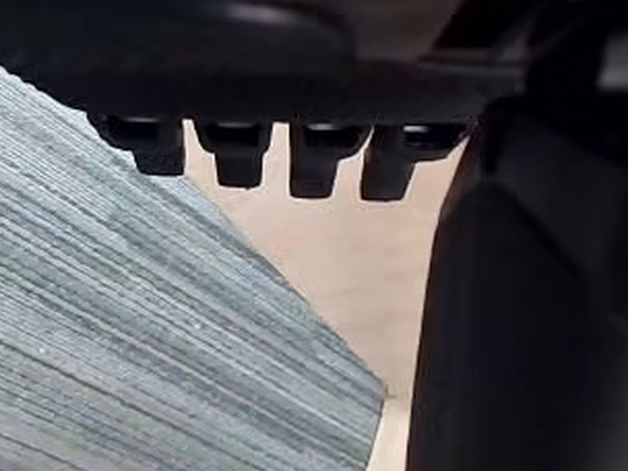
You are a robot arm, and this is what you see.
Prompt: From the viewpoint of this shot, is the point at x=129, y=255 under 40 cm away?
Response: Nope

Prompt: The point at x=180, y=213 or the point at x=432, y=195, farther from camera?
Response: The point at x=180, y=213

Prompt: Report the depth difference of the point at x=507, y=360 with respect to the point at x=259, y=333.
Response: About -56.8 cm

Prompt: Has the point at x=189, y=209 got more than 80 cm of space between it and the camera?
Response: Nope

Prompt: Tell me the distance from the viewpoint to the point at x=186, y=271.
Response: About 58.2 cm

